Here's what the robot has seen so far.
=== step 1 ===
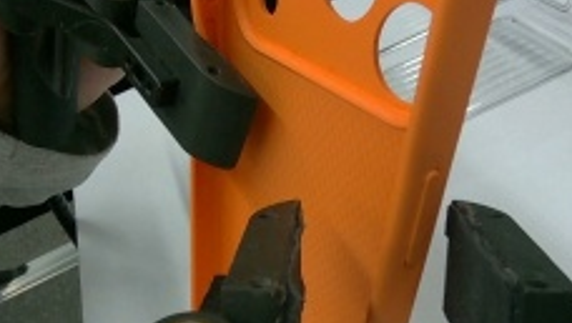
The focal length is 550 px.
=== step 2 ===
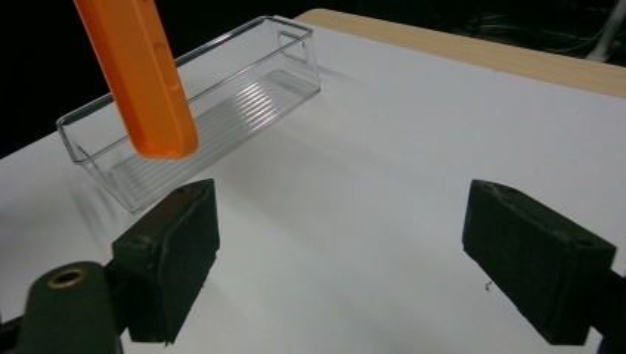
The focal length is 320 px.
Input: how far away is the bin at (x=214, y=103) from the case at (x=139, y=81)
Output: about 21.3cm
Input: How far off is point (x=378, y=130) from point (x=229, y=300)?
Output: about 20.7cm
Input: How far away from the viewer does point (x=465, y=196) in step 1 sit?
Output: about 30.6cm
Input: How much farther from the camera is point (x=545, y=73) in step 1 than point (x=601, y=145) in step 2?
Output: 10.3cm
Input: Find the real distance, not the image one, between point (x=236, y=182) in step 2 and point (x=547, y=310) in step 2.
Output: about 27.0cm
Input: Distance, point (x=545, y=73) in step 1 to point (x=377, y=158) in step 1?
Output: about 31.1cm
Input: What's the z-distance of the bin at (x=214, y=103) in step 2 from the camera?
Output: about 41.0cm
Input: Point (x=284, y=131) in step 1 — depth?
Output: about 12.4cm
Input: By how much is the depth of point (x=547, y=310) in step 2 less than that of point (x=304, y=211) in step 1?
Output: 5.4cm
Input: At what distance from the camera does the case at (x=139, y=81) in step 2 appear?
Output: about 20.0cm
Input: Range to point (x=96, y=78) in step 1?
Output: about 22.9cm
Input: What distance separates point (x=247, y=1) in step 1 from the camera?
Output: about 12.9cm
